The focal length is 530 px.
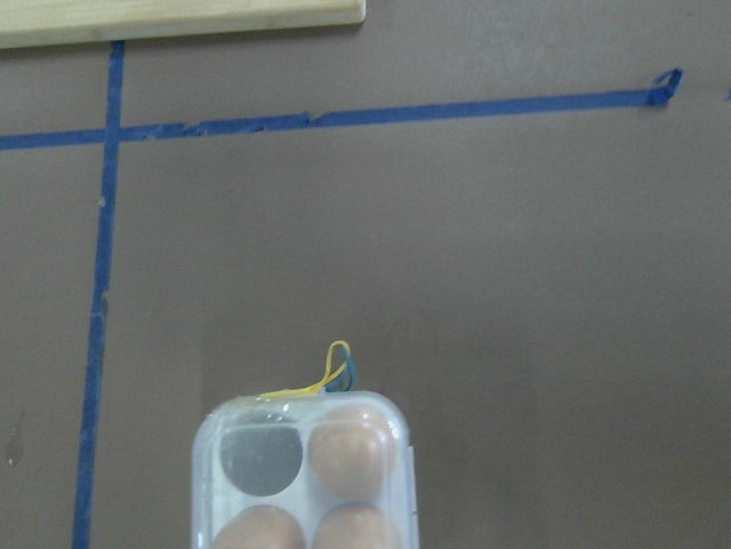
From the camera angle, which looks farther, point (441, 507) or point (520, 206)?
point (520, 206)

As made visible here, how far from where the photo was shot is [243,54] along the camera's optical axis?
13.53 inches

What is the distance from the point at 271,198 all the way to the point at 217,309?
0.075 m

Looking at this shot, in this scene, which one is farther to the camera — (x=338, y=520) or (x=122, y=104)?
(x=122, y=104)

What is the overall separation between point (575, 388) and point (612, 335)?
3.6cm

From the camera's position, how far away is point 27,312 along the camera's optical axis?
1.071 ft

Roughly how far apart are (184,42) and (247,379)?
0.734 feet

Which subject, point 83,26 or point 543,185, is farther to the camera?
point 83,26

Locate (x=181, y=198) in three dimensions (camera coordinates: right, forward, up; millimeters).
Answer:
(-116, 330, 46)

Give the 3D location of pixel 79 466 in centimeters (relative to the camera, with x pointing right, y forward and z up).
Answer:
(-16.7, 30.6, -11.2)

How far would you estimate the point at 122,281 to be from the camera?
12.77 inches

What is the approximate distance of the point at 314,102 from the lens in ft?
1.093

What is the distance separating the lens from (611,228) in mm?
303

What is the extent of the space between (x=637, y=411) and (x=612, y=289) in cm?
6.7

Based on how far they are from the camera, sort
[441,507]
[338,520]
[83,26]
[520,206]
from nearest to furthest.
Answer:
1. [338,520]
2. [441,507]
3. [520,206]
4. [83,26]

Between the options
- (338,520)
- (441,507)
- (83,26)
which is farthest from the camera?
(83,26)

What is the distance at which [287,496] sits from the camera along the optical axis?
266 mm

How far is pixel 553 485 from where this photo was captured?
0.927 feet

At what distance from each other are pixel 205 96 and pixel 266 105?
42 mm

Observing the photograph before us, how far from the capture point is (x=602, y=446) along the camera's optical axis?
0.284 metres

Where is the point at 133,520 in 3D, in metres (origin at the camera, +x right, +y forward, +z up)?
(-0.133, 0.299, -0.141)

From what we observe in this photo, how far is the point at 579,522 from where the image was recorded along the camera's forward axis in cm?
27.8

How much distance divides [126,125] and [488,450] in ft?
0.982
